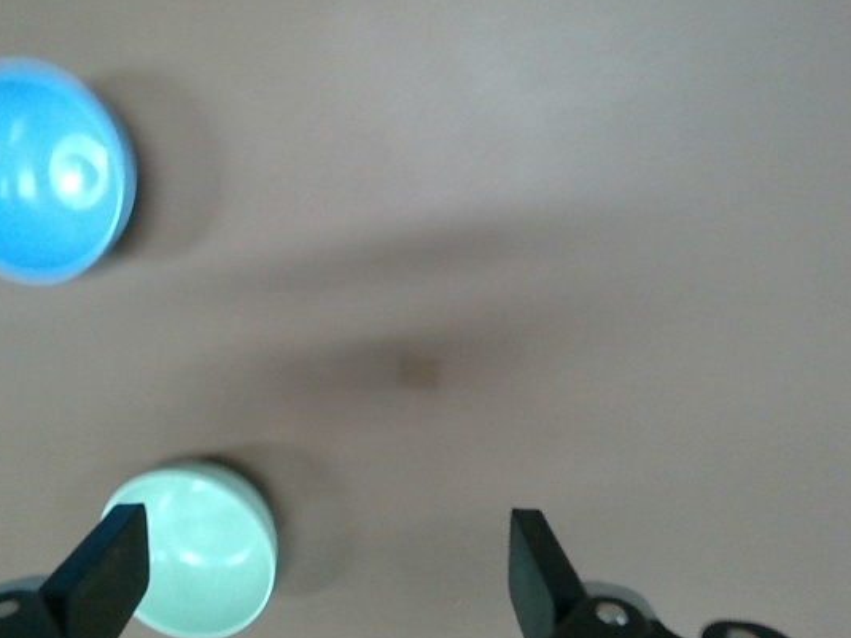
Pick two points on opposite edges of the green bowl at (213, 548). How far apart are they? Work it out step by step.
Actual size ≈ 12.4 cm
Edge pixels: (172, 466), (225, 635)
Apparent size = √((225 - 172)² + (635 - 466)²) = 177 px
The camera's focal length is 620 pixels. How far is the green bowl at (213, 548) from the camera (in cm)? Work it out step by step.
Depth = focal length × actual size / apparent size = 620 × 12.4 / 177 = 43.4 cm
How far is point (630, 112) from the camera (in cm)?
38.8
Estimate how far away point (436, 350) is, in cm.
43.8
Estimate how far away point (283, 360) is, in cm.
45.4
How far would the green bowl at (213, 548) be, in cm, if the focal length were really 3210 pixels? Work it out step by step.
Depth = focal length × actual size / apparent size = 3210 × 12.4 / 177 = 224.9 cm
